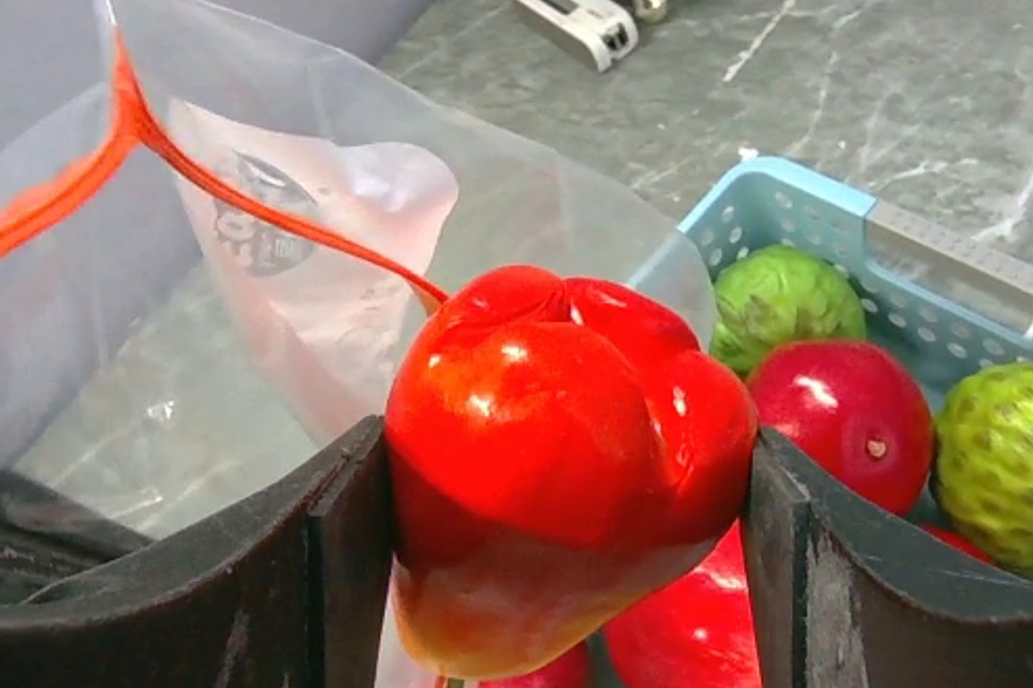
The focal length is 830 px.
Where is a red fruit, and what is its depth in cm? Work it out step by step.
Pixel: (837, 396)
Opposite edges: (776, 351), (930, 466)
Apparent span = √((930 - 776)² + (466 - 351)²) = 192 px
True span ≈ 6.9 cm
Distance from the camera = focal length · true span / apparent span = 830 · 6.9 / 192 = 29.8 cm
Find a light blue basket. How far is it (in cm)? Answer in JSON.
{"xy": [772, 201], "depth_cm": 36.8}
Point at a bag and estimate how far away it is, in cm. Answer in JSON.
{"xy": [168, 306], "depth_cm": 57.1}
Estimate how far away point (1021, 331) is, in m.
0.314
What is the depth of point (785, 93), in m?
0.492
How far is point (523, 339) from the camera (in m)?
0.122
